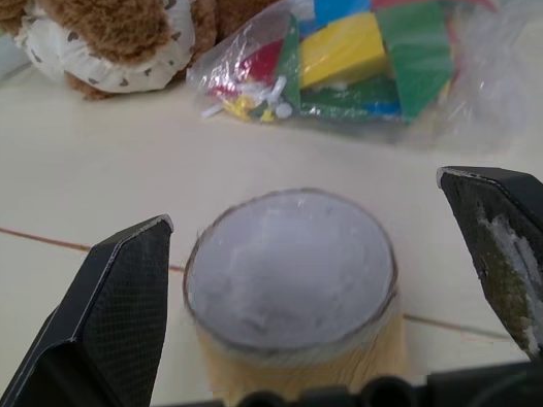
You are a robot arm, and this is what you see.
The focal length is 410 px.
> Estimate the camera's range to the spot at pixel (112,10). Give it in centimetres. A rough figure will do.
About 26 cm.
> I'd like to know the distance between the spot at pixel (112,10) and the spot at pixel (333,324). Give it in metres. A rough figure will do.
About 0.26 m.
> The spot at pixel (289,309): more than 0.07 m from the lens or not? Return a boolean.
True
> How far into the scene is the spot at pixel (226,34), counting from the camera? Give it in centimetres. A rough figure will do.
About 33 cm.
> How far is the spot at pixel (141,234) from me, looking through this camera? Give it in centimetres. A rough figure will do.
About 8 cm.
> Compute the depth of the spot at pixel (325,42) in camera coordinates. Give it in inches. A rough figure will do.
About 10 in.
